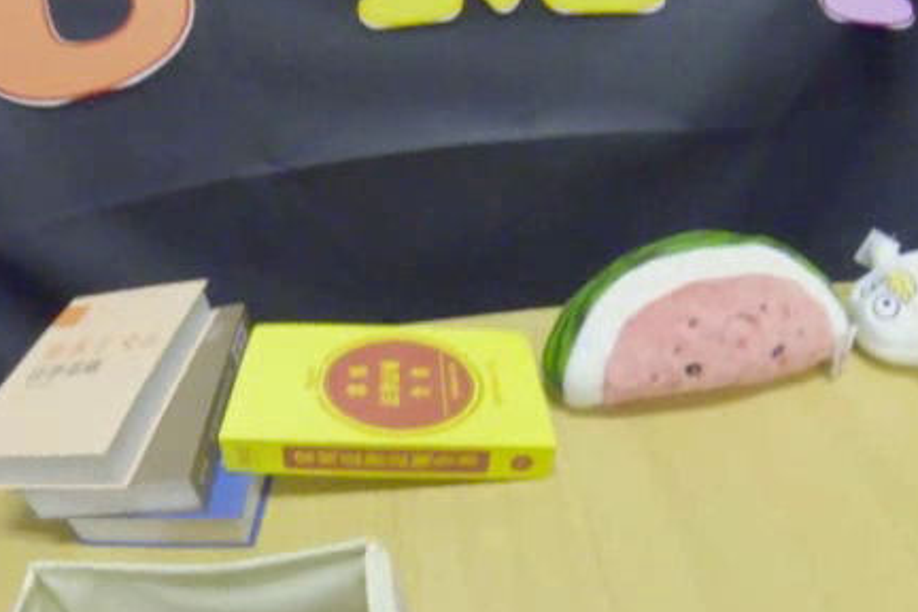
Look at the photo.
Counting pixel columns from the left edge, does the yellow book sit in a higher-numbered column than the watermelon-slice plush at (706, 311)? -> no
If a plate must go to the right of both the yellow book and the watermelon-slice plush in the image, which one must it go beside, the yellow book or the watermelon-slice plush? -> the watermelon-slice plush
